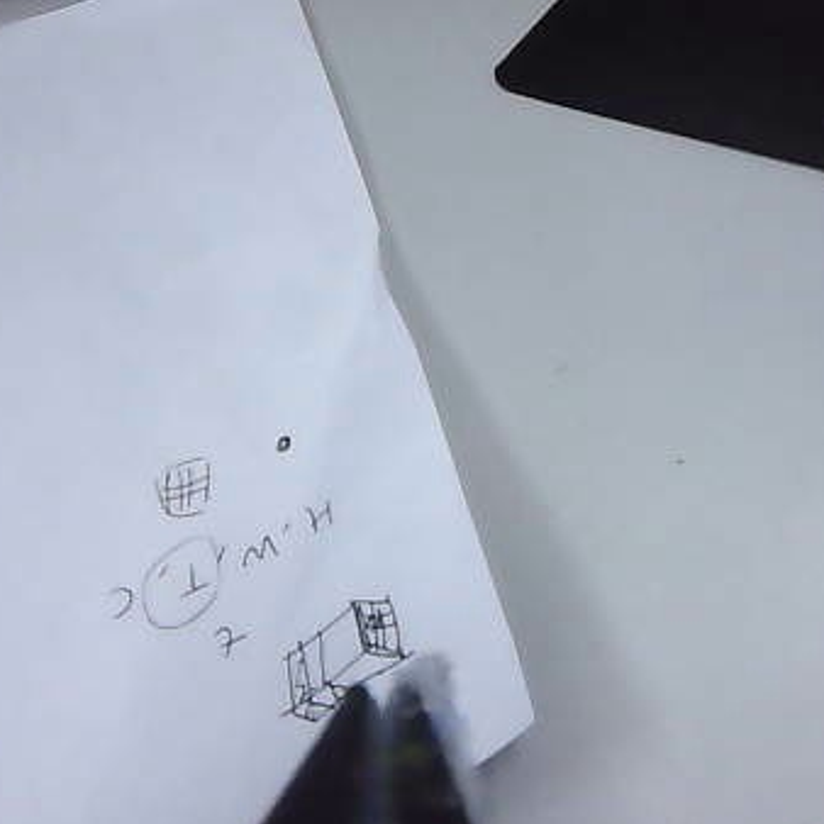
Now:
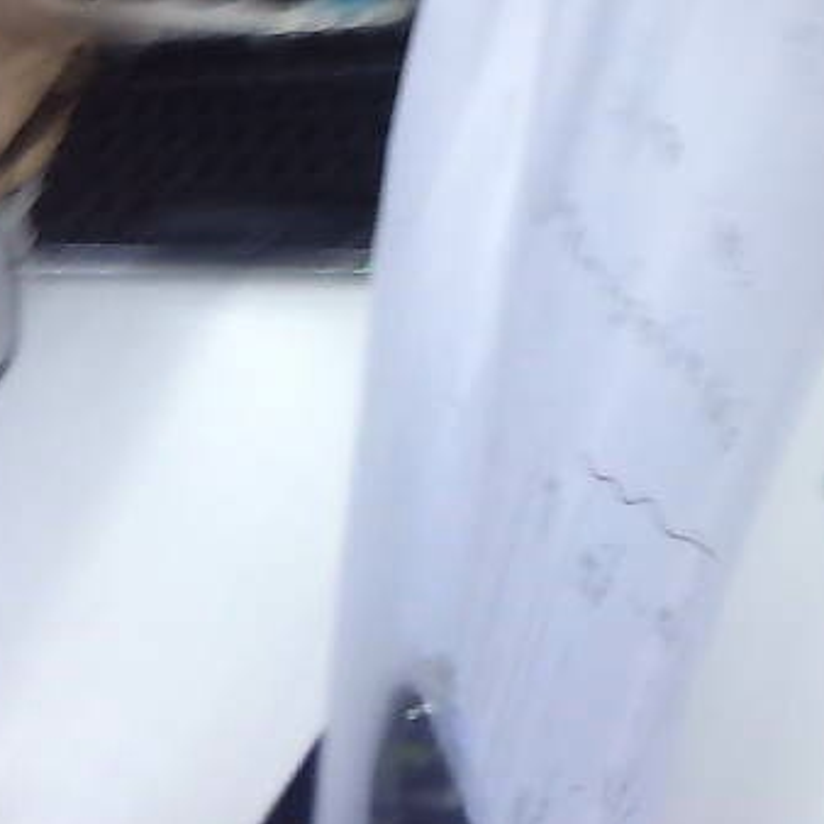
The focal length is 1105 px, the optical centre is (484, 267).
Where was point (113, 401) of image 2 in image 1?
out of view
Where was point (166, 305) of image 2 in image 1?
out of view
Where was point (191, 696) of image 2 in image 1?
out of view
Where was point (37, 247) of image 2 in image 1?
out of view
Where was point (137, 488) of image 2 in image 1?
out of view
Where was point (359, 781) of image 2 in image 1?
on the gripper
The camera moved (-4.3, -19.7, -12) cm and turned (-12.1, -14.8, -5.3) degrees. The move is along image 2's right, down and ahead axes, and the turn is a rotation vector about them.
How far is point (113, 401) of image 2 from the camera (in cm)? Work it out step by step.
In image 1: out of view, so can't triangulate
Depth ≈ 52.1 cm
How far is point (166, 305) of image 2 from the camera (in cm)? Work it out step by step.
In image 1: out of view, so can't triangulate
Depth ≈ 54.6 cm
